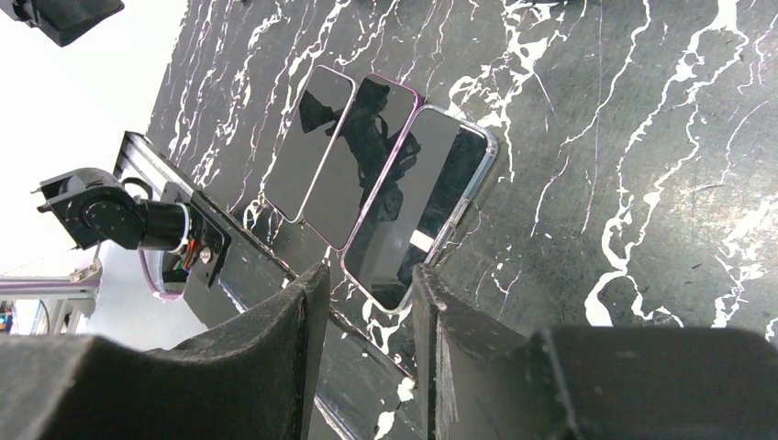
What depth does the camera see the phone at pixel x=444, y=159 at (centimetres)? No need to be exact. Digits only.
28
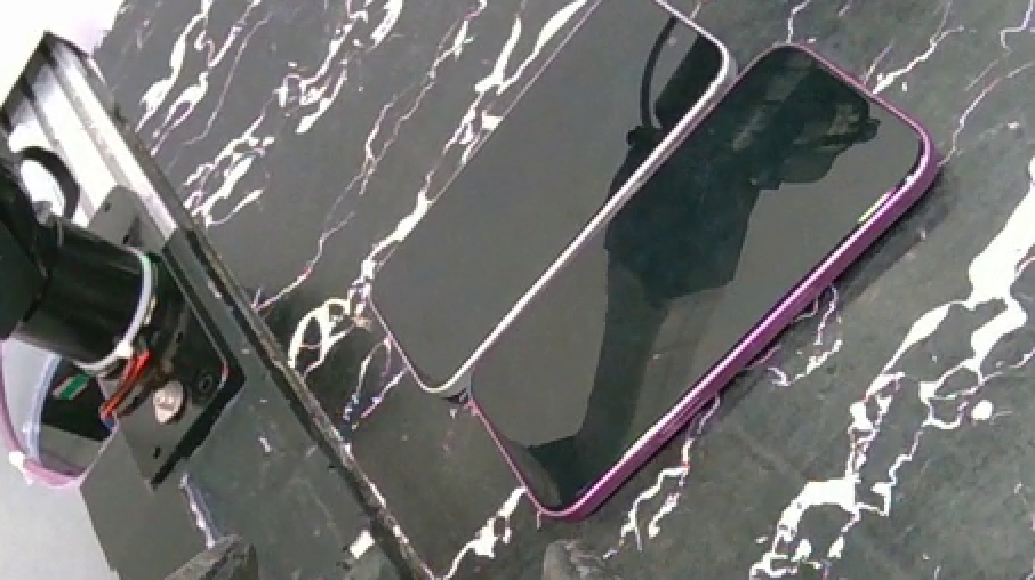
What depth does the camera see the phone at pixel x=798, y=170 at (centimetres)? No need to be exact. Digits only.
27
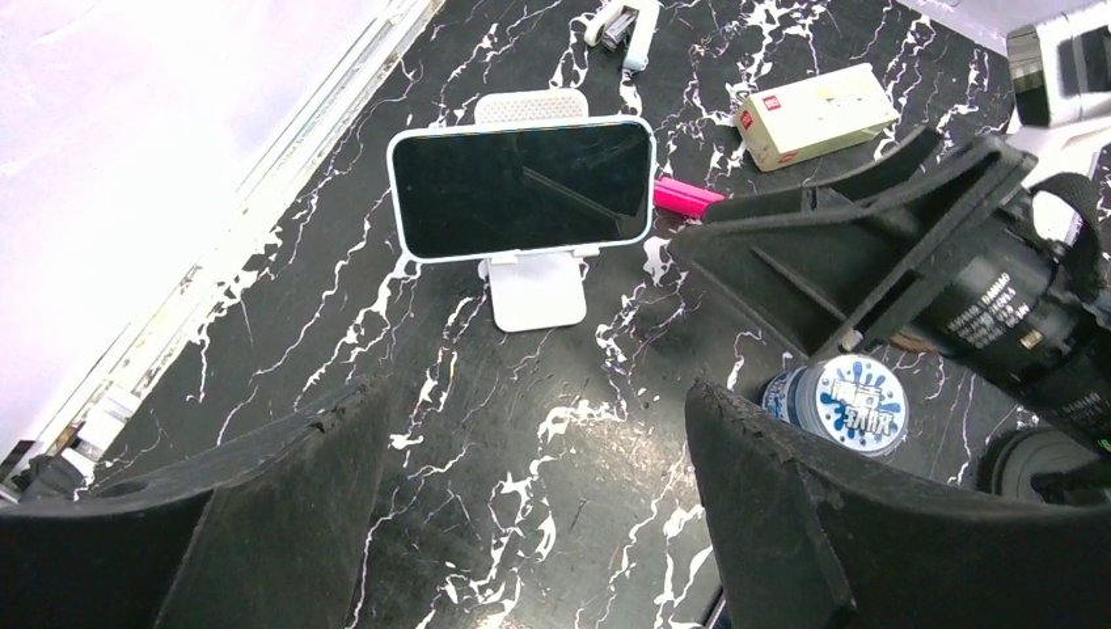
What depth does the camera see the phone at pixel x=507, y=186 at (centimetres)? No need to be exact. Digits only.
32
